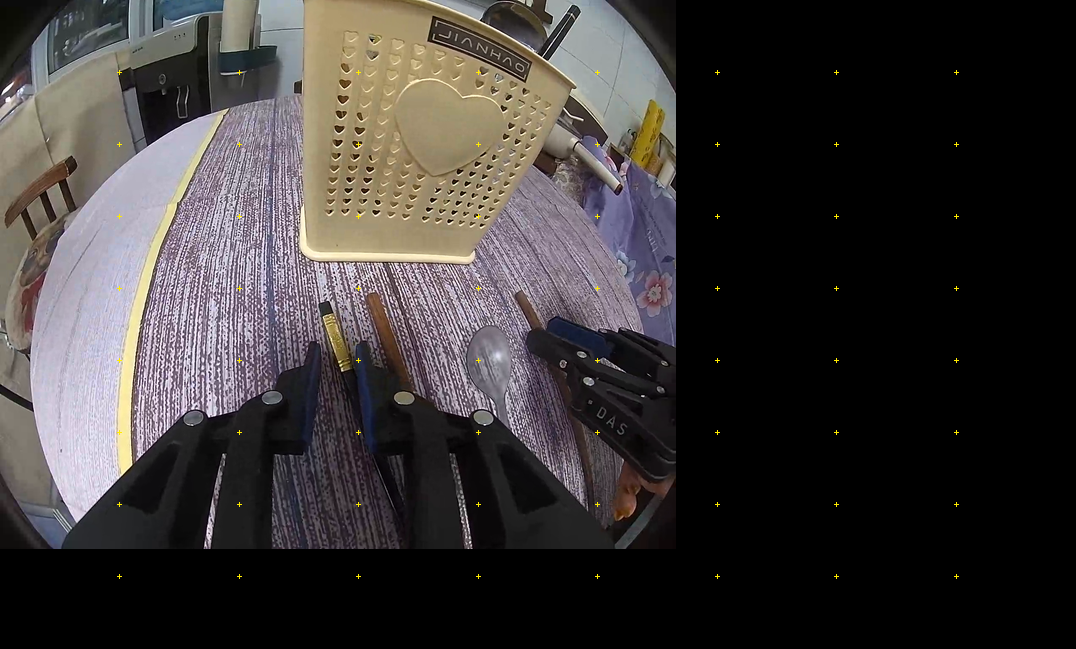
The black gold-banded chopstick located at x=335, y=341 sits 132 millimeters from the camera.
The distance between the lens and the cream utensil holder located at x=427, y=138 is 99 millimeters.
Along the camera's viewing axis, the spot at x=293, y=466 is 94 millimeters out.
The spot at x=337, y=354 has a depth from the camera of 129 millimeters.
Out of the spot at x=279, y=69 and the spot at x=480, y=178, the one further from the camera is the spot at x=279, y=69.
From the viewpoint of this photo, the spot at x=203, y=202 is 192 millimeters away.
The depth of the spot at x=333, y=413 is 111 millimeters.
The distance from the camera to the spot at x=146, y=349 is 115 millimeters.
